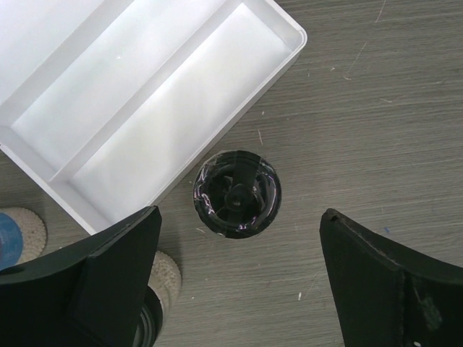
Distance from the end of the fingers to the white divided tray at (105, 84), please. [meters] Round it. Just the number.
0.24
